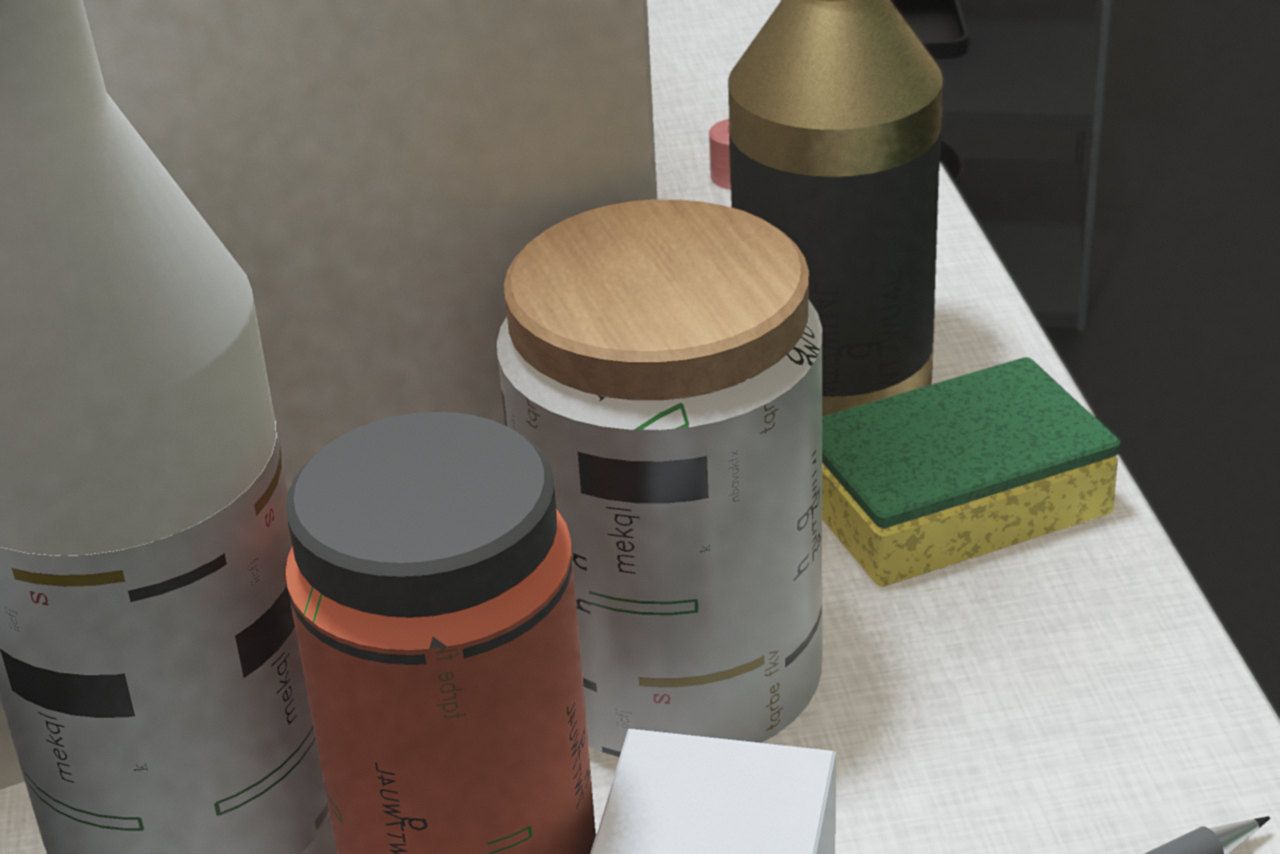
Query: Camera-to-sponge at [963, 470] range?
(A) 32.5 centimeters
(B) 67.6 centimeters
(C) 140.8 centimeters
Result: (B)
Query: Quick one: the surface at [1244, 254] nearer the lens than the jar at [678, 459]?
(A) No
(B) Yes
Result: (A)
Query: How far does the camera sit from the surface at [349, 825]?
(A) 50.7 centimeters
(B) 80.3 centimeters
Result: (A)
Query: is the surface at [826, 627] further away than 50 centimeters from cam
(A) Yes
(B) No
Result: (A)
Query: What distance separates the surface at [179, 815] from the camera?
(A) 28.1 centimeters
(B) 51.4 centimeters
Result: (B)
